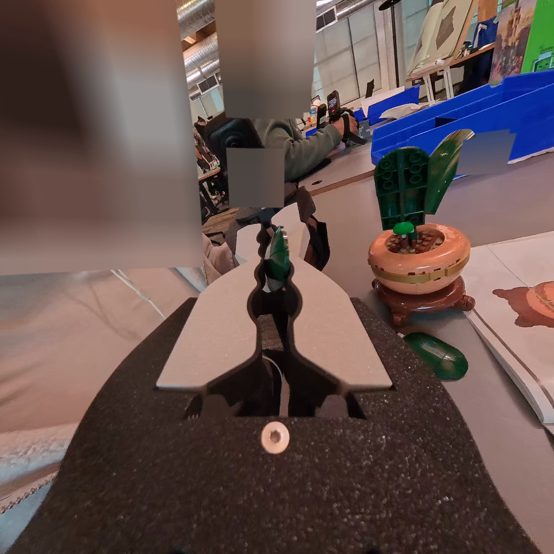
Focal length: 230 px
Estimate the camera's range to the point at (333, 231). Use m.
0.457 m
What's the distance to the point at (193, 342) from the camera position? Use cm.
7.5 cm
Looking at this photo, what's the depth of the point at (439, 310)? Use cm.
21.1 cm
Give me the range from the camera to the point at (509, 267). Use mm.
241 mm
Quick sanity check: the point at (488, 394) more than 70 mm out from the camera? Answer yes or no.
Yes
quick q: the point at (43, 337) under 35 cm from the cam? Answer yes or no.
Yes
